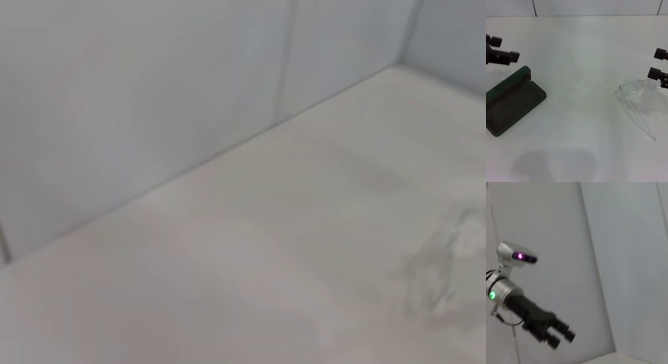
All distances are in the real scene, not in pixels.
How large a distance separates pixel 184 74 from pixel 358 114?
1.208 ft

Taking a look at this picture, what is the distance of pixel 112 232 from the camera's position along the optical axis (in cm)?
48.2

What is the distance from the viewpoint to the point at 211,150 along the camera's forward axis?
0.589m

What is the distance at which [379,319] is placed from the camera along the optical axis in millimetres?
438

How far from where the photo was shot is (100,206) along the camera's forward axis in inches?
19.25

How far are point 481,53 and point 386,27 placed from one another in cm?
16.9

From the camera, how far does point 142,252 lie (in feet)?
1.528

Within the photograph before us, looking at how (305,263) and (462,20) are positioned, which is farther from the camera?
(462,20)

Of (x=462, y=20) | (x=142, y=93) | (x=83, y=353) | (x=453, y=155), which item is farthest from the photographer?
(x=462, y=20)

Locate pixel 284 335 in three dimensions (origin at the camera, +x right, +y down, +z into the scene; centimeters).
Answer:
(4.1, 13.5, 41.2)

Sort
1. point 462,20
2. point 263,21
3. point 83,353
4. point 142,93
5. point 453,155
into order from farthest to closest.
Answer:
point 462,20
point 453,155
point 263,21
point 142,93
point 83,353

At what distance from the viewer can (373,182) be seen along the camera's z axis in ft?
1.982

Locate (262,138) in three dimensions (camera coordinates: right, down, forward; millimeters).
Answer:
(35, -65, 652)

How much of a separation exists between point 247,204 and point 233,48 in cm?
17.7

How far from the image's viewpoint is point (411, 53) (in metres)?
0.881

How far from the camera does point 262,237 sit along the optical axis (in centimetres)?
50.2

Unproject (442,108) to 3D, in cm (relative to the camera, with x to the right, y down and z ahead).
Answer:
(35.3, -13.2, 80.7)

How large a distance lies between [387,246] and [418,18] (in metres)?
0.523

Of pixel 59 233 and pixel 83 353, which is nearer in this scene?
pixel 83 353

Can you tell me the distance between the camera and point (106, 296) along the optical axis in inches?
16.59

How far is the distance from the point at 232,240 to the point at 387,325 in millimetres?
172

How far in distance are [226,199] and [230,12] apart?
20.6 cm

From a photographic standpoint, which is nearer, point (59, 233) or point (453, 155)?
point (59, 233)
